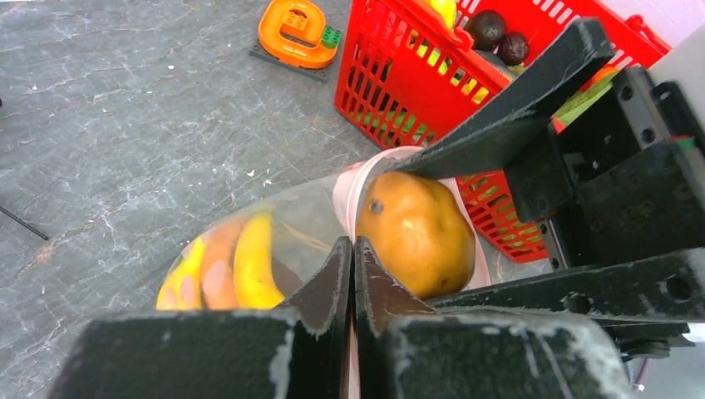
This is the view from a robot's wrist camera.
For the spot at <449, 145> versus the spot at <30, 239>, closer to the camera is the spot at <449, 145>.
For the spot at <298, 127> versus the spot at <554, 42>, closer to the camera is the spot at <554, 42>.
For the spot at <409, 47> versus the spot at <525, 144>, closer to the camera is the spot at <525, 144>.
The picture puts the spot at <140, 232> at a depth of 402mm.
The distance of the spot at <298, 127> from the spot at <554, 42> is about 420mm.
The 3D distance between the spot at <449, 145> and the spot at <409, 47> comes to 255mm.
